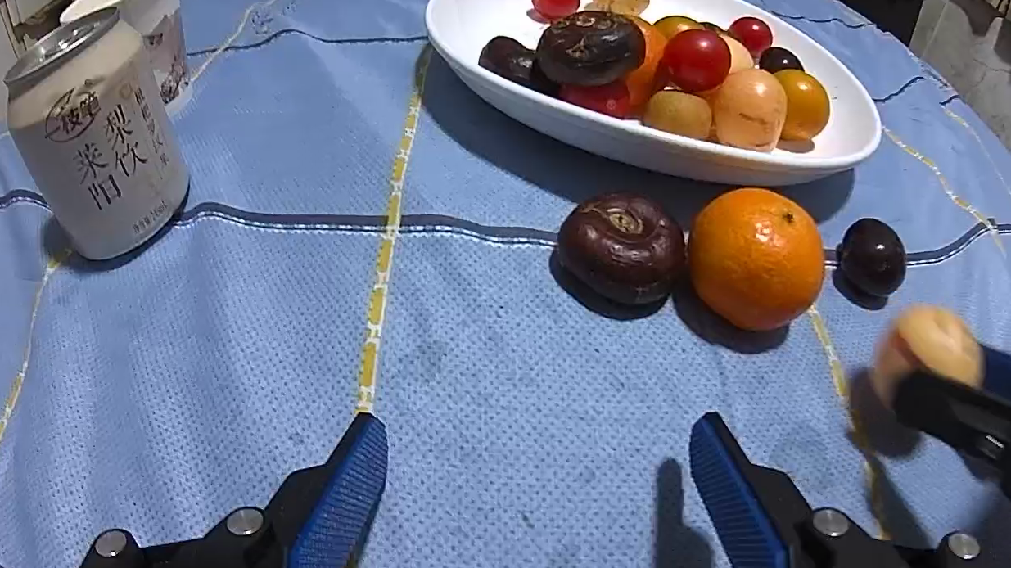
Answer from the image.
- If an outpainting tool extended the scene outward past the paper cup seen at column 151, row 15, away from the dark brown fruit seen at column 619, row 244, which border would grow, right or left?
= left
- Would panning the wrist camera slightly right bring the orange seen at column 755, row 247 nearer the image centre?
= yes
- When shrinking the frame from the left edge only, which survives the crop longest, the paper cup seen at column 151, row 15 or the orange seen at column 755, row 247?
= the orange
